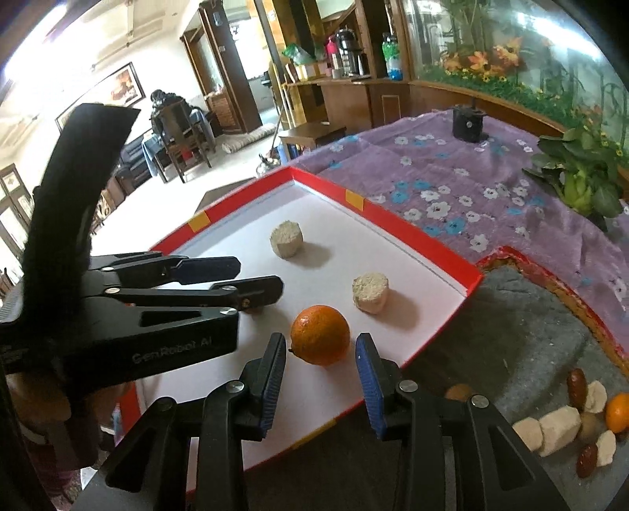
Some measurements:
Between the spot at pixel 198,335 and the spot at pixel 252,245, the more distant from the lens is the spot at pixel 252,245.
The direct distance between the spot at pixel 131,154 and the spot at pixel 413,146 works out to 4.618 m.
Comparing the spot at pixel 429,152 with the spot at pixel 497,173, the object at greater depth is the spot at pixel 429,152.
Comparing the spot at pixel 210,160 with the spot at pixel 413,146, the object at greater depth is the spot at pixel 210,160.
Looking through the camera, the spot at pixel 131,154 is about 2.818 m away.
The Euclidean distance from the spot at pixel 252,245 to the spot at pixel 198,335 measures 0.168 m.
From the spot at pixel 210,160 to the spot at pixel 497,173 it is 3.390 m.
